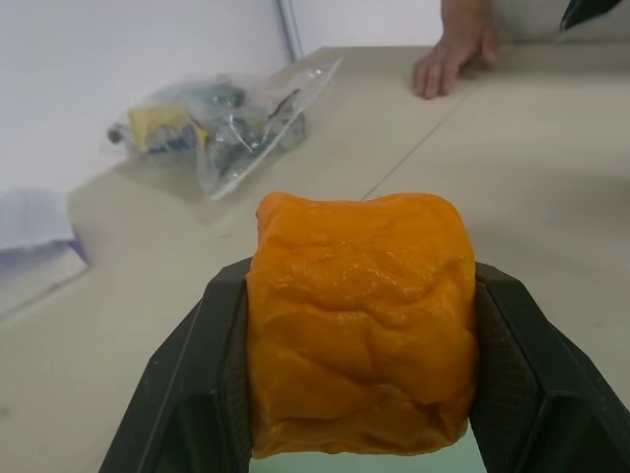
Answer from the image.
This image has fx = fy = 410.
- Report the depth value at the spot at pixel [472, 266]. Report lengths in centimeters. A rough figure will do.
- It's 8 centimeters away.
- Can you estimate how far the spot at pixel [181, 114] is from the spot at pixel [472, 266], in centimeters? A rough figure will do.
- Close to 48 centimeters.
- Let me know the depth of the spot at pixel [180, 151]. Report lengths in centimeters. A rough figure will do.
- The spot at pixel [180, 151] sits about 49 centimeters away.
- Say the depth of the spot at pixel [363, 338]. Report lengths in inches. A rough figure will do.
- It's roughly 3 inches from the lens.
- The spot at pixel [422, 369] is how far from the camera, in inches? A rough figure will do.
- Estimated at 3 inches.
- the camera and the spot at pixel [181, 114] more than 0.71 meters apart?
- No
